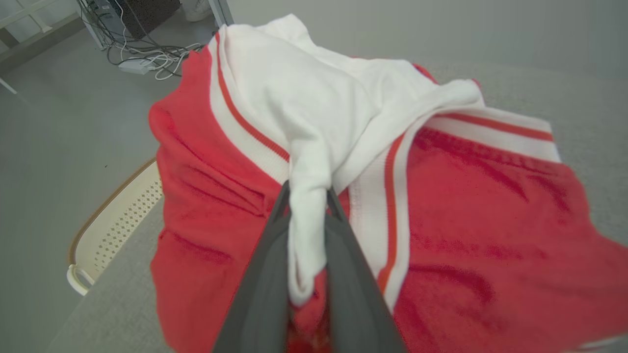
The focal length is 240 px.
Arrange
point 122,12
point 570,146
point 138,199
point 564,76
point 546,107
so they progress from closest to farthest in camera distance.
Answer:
point 570,146 < point 546,107 < point 564,76 < point 138,199 < point 122,12

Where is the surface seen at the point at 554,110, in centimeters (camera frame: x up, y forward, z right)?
(4.9, 18.4, 19.4)

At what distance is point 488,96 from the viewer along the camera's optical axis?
0.206 metres

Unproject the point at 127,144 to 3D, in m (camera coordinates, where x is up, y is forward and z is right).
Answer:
(0.098, 0.861, -0.680)

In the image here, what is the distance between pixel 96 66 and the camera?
4.366 ft

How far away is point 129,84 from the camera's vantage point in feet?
3.666

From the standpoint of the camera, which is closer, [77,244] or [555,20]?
[555,20]

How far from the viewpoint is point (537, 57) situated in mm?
429

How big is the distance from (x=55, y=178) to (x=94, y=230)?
1.860 feet

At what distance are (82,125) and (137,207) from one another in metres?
0.809

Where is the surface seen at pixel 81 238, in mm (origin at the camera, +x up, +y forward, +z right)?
(-127, 437, -440)

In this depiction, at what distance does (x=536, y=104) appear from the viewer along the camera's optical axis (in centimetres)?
19.1

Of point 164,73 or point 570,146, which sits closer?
point 570,146

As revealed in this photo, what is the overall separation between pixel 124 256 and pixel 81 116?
1296 mm

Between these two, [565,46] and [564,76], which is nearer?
[564,76]

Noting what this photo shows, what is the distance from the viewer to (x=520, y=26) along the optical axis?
407 mm

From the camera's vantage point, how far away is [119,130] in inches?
36.23

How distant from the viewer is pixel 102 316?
0.153 metres

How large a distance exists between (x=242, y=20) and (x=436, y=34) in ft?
1.619

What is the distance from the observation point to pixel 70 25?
1.826 meters

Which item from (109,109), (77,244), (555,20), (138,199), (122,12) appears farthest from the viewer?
(122,12)

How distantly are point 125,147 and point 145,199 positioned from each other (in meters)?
0.448

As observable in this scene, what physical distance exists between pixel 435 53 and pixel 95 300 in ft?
2.107
